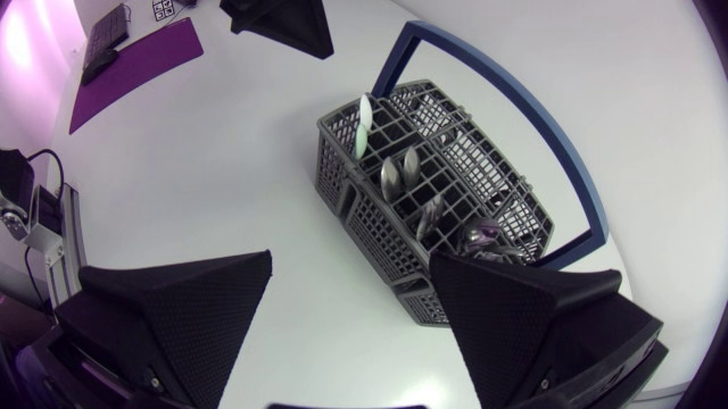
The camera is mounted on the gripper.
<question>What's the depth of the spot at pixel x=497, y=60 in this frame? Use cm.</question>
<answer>51.0 centimetres</answer>
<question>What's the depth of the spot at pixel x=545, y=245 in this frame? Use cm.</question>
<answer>19.4 centimetres</answer>
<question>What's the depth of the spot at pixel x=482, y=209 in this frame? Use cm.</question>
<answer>19.9 centimetres</answer>
